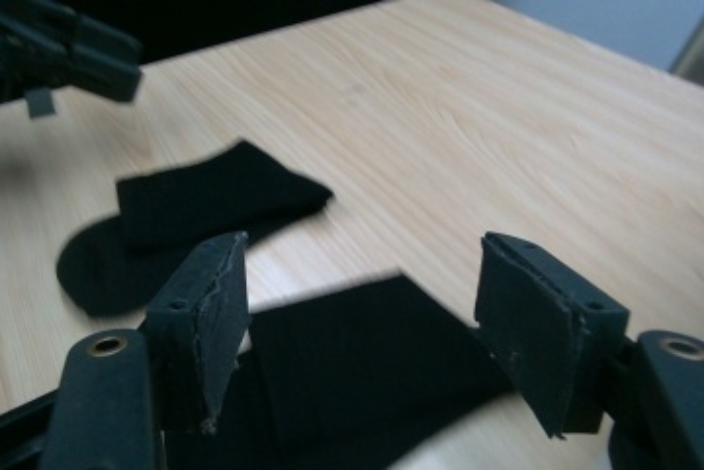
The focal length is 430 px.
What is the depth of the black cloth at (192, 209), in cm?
27.4
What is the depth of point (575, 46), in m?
0.455
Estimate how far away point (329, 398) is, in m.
0.193
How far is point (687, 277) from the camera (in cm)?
25.1
